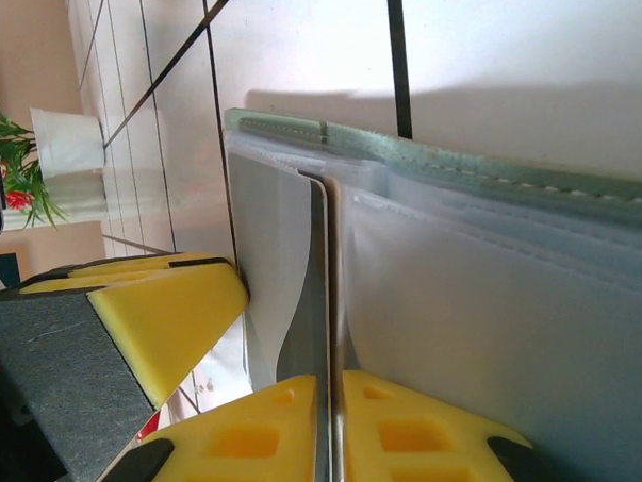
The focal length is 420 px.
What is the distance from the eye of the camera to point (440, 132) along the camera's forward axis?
0.076 meters

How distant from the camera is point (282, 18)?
11.4 centimetres

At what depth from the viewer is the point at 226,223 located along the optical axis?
0.174m

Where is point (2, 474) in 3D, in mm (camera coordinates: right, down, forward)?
(-90, 66, 119)

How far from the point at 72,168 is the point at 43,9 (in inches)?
13.09

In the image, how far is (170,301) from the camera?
0.116 m

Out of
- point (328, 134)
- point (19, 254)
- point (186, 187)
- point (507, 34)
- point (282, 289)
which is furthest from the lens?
point (19, 254)

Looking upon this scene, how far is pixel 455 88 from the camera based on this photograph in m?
0.072

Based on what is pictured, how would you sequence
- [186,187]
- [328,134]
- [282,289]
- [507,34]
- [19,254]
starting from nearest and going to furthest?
[507,34]
[328,134]
[282,289]
[186,187]
[19,254]

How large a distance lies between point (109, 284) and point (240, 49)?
86mm

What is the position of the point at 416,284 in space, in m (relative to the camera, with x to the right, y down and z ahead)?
(0.018, 0.008, 0.080)

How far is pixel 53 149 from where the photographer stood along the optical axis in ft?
1.352

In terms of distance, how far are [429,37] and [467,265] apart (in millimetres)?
41

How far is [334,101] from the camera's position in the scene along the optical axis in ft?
0.331

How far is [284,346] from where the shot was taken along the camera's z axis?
0.124 metres

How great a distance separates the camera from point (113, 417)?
4.37 inches

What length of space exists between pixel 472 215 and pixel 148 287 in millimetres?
85

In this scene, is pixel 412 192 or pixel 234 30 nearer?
pixel 412 192

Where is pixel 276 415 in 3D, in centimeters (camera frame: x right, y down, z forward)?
(-0.8, 2.9, 7.1)

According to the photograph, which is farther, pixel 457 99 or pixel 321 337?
pixel 321 337

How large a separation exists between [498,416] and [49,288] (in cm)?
12.0

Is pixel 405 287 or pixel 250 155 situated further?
pixel 250 155
